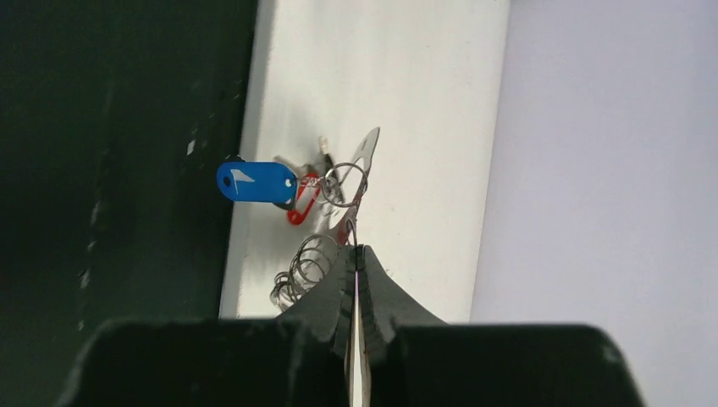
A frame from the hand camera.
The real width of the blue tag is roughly two centimetres.
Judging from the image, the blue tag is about four centimetres long.
